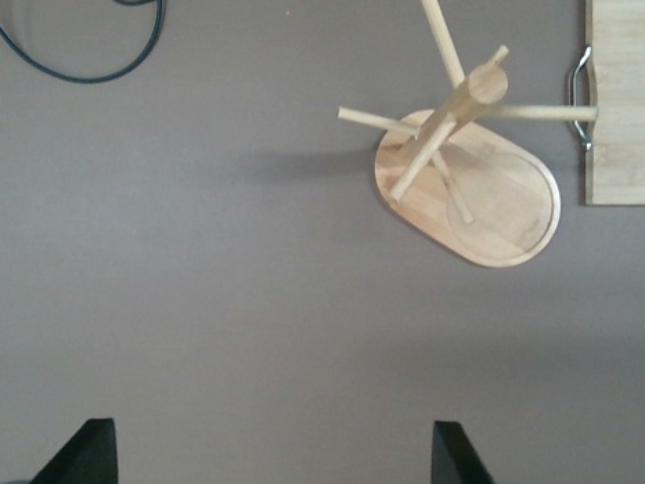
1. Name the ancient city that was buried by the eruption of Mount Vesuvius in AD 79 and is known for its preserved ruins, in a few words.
Pompeii, in Italy
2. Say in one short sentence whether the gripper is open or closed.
The gripper is open.
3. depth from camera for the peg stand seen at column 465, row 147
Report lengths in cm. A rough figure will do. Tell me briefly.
The distance from the camera to the peg stand seen at column 465, row 147 is 60cm.
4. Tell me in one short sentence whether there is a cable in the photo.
Yes, there is a dark cable at the top left.
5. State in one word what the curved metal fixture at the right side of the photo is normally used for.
Gripping
